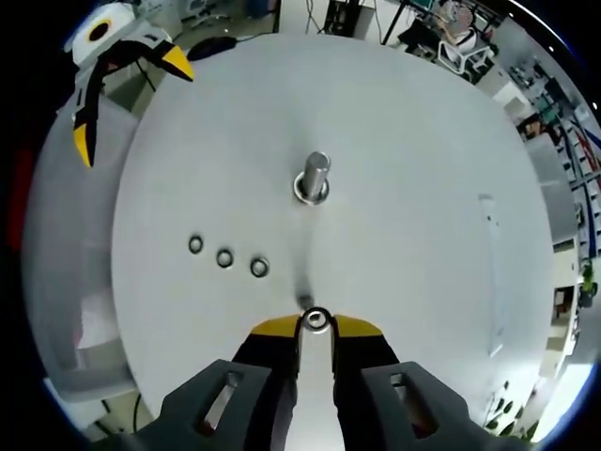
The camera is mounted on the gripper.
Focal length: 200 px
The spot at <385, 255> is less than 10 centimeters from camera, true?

No.

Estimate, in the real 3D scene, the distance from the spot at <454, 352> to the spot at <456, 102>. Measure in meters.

Approximately 0.534 meters.

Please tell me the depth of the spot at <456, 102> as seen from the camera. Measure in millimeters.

Approximately 314 millimeters.

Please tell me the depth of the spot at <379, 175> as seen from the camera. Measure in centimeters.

Approximately 23.0 centimeters.

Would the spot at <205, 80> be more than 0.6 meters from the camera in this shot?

No.

